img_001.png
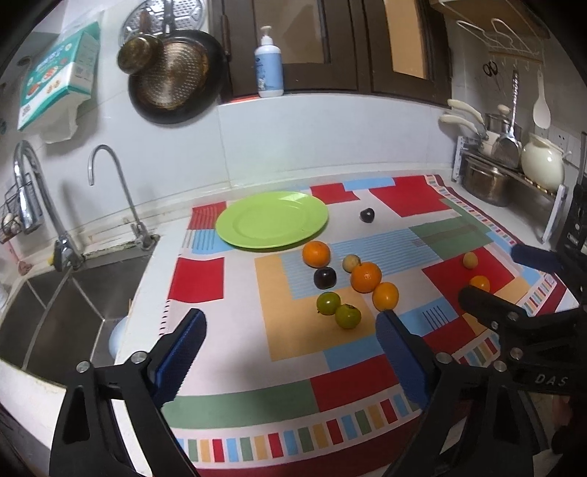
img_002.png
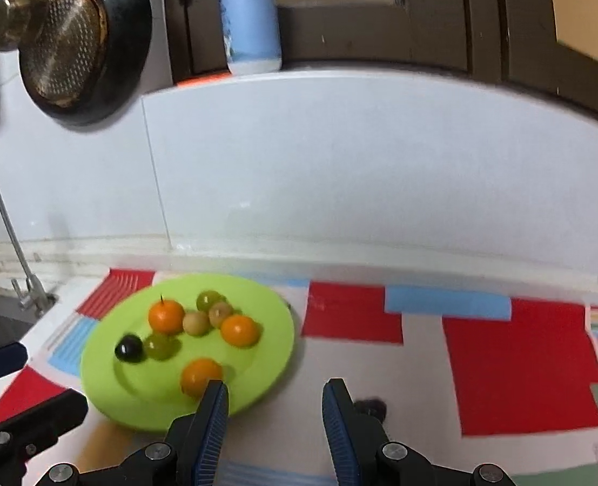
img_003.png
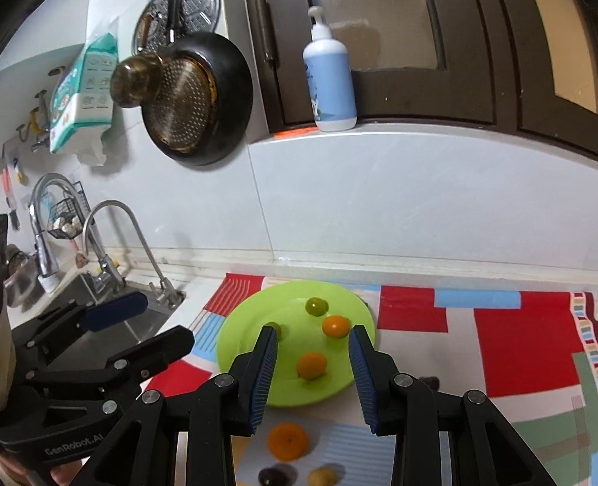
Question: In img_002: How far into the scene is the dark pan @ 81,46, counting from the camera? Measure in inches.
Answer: about 10 inches

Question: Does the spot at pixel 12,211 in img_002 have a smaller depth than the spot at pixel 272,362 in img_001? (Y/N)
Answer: N

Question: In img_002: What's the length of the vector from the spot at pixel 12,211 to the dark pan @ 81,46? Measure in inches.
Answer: about 15 inches

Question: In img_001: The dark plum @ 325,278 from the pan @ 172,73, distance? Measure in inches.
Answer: about 19 inches

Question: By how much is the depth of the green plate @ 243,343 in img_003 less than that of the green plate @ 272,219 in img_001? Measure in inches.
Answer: 5 inches

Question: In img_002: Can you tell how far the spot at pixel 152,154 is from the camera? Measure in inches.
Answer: about 14 inches

